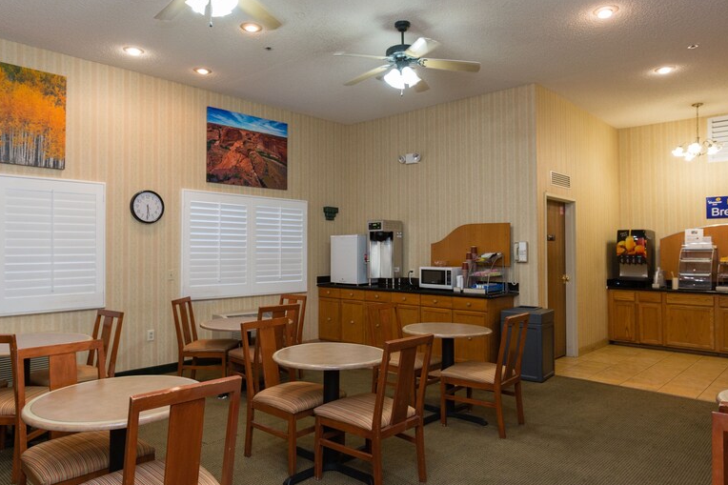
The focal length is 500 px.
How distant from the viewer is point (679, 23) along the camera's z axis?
14.4ft

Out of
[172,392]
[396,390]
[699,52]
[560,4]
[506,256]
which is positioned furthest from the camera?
[506,256]

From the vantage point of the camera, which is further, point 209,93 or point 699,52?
point 209,93

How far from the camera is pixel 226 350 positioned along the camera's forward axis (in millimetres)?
5101

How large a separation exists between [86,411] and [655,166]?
8.36 meters

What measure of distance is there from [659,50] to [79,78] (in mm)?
5947

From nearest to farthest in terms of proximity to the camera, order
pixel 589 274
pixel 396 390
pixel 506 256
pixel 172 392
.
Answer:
pixel 172 392
pixel 396 390
pixel 506 256
pixel 589 274

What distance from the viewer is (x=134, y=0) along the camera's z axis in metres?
3.98

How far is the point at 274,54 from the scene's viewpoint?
5124 millimetres

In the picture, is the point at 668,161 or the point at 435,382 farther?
the point at 668,161

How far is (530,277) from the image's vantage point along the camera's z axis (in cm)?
603

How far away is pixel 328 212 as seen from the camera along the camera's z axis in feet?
25.2

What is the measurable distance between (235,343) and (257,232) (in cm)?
191

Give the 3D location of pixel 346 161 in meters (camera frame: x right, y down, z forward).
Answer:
(-0.29, -1.31, 8.09)

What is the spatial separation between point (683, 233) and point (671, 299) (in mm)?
1071

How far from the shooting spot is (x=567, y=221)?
6.94 m

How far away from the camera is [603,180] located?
25.5 ft

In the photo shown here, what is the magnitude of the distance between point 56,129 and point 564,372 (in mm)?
6228

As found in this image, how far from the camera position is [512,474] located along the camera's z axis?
3.31 metres

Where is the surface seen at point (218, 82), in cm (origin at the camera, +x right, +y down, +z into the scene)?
(-175, -193, 601)

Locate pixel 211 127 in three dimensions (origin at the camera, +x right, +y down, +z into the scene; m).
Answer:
(-1.95, -1.47, 6.37)

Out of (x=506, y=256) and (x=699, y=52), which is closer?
(x=699, y=52)

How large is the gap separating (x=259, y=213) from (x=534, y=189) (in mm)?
3572
